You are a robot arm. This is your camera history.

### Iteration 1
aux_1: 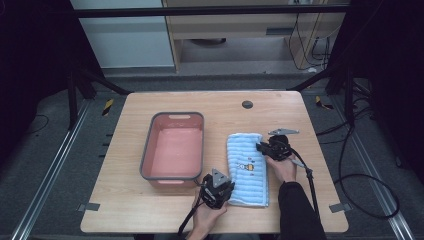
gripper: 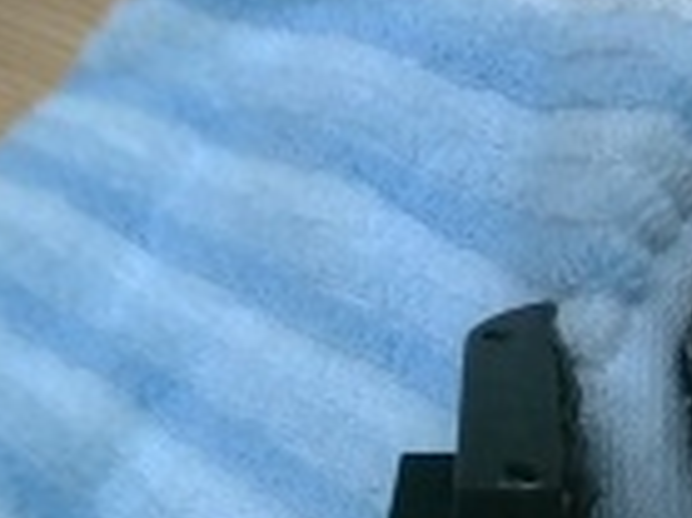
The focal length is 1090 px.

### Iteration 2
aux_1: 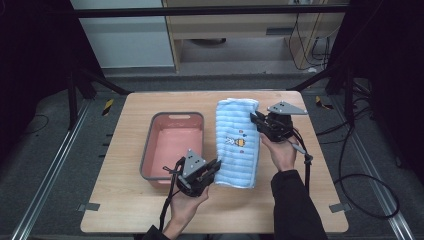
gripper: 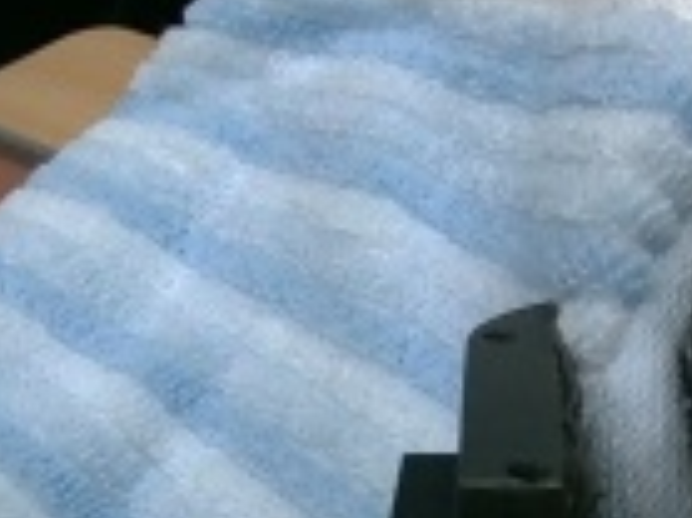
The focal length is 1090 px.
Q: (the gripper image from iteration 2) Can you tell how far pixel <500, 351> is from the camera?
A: 93 mm
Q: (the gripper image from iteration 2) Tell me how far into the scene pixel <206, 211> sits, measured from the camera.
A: 141 mm
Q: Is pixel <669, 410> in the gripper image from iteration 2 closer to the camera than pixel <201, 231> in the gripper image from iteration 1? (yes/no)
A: yes
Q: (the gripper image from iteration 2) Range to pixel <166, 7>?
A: 1622 mm
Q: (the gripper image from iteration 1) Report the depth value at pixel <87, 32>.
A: 213 mm
